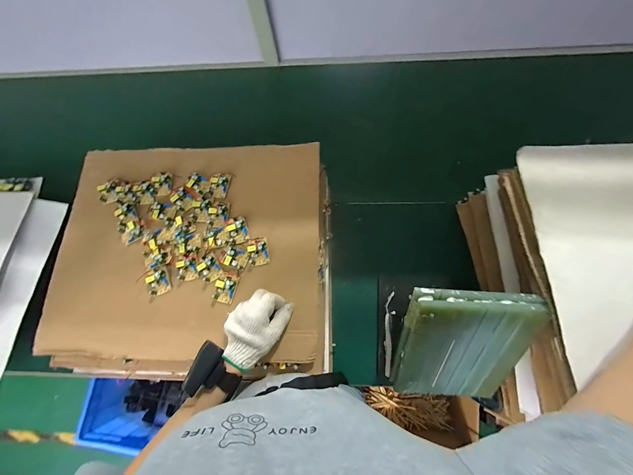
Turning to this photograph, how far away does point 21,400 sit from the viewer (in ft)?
4.01

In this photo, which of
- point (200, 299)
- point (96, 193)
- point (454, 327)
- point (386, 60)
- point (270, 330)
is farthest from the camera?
point (386, 60)

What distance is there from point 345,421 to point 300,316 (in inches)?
9.08

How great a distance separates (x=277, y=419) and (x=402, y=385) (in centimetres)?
31.1

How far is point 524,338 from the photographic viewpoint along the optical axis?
400 millimetres

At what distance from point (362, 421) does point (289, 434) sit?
7.0cm

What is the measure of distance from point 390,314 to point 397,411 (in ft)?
2.52

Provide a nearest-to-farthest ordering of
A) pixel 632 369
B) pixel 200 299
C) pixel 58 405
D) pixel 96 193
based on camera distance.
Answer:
pixel 632 369 → pixel 200 299 → pixel 96 193 → pixel 58 405

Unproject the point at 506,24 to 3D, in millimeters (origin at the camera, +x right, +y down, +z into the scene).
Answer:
(497, -557, 714)

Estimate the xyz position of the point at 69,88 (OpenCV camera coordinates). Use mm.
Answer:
(-861, -519, 948)

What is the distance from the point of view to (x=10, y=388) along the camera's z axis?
1.22 metres

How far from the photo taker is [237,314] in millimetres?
445

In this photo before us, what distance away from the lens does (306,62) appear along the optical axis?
2.377 ft

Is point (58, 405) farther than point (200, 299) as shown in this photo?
Yes

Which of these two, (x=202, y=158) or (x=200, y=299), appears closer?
(x=200, y=299)

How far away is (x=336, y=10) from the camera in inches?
25.53

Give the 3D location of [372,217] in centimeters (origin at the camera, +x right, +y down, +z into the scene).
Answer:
(13.0, -4.6, 63.3)

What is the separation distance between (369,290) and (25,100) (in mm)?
1214

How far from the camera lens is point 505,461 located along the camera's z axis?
0.20 meters

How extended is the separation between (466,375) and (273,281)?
37.5 cm

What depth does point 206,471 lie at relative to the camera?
0.707 feet

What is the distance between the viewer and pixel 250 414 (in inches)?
11.19

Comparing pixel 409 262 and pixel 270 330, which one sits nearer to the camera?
pixel 270 330
